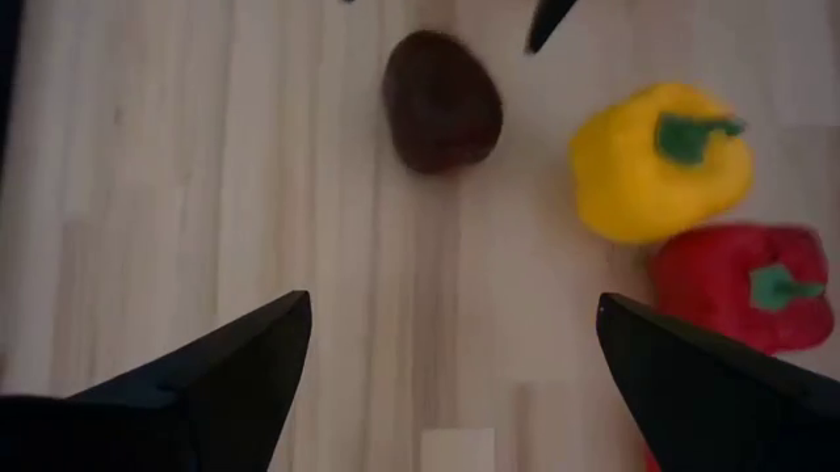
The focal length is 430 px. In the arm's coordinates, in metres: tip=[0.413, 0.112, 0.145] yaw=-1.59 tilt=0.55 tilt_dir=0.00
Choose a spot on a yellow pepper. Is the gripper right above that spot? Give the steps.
Yellow pepper: pixel (660, 152)
Spot straight below the gripper: (444, 321)
Offset right in the image ≈ 0.094 m
Offset up in the image ≈ 0.071 m
Image right, in the arm's axes = (cos(yaw), sin(yaw)) = (cos(-1.59), sin(-1.59)) = (-0.019, -1.000)
Image up, in the arm's axes = (-sin(yaw), cos(yaw)) = (1.000, -0.019)
Move = offset right × image right + offset up × image up = 0.094 × (-0.019, -1.000) + 0.071 × (1.000, -0.019) = (0.069, -0.095) m
New position = tip + move = (0.413, 0.112) + (0.069, -0.095) = (0.482, 0.017) m
Distance to move = √(0.069² + (-0.095)²) = 0.117 m
Lined up (within 0.02 m)? 0.117 ≥ 0.02, so no
